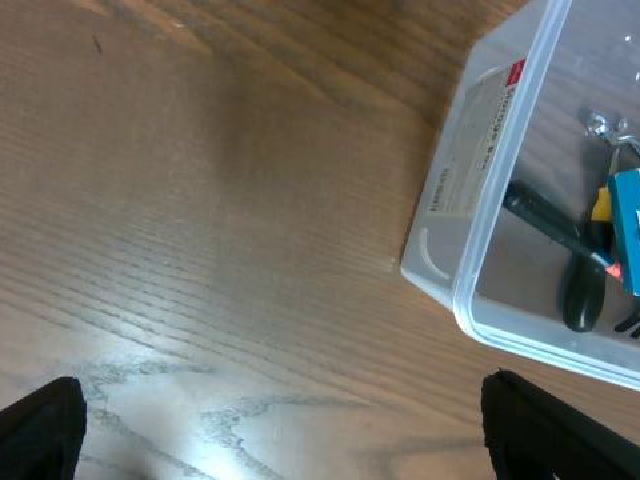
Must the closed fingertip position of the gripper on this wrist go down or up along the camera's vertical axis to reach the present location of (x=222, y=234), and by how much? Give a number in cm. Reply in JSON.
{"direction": "up", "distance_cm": 3.8}

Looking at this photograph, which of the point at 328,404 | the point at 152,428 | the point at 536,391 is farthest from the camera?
the point at 328,404

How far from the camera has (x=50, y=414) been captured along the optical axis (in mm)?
75

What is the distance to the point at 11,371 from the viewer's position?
0.803 feet

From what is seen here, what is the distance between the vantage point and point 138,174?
25.0 centimetres

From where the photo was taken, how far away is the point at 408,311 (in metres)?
0.294

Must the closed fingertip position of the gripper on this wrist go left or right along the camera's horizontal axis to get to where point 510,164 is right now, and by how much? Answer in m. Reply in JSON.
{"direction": "right", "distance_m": 0.087}

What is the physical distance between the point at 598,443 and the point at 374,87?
0.245 m

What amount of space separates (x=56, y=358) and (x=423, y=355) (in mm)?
234

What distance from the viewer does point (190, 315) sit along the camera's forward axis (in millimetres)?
264

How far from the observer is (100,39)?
0.238 m

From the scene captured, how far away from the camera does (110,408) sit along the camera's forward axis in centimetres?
25.9

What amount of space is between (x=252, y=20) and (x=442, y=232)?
0.166m

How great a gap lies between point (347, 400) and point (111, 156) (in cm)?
21.5

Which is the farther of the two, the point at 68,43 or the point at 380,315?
the point at 380,315

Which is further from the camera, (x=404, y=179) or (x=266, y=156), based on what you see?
(x=404, y=179)

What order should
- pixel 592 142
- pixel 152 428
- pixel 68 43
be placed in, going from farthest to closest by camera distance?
pixel 592 142
pixel 152 428
pixel 68 43

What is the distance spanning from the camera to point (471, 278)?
189mm

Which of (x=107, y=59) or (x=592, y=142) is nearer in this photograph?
(x=107, y=59)

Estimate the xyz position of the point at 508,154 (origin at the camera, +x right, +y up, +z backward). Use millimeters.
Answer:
(81, 37, -190)

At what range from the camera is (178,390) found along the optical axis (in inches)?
10.49

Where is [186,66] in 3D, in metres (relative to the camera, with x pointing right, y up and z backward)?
(-0.079, 0.102, -0.250)

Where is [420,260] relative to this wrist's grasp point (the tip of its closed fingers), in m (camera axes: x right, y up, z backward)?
(0.066, 0.022, -0.168)

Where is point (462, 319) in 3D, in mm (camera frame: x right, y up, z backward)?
(62, -35, -193)

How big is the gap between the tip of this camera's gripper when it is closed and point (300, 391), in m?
0.200

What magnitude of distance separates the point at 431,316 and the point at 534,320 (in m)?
0.078

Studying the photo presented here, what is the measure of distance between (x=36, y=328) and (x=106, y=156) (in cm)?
10.9
